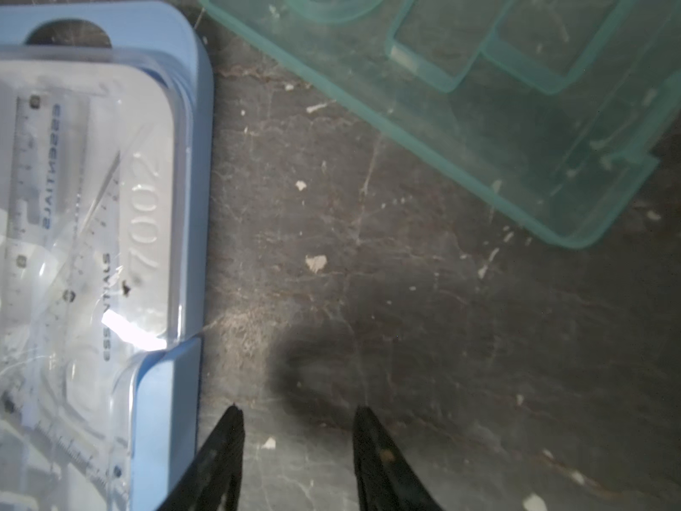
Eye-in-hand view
- how far away is the spot at (414, 66) from the camera in this shot
A: 160 millimetres
B: 101 millimetres
- B: 101 millimetres
- From the viewpoint of this shot, is the spot at (473, 231) under 250 millimetres away?
A: No
B: Yes
- B: Yes
- Work out how far the spot at (306, 119) is from the camera's viewpoint.
A: 51 millimetres
B: 103 millimetres
- B: 103 millimetres
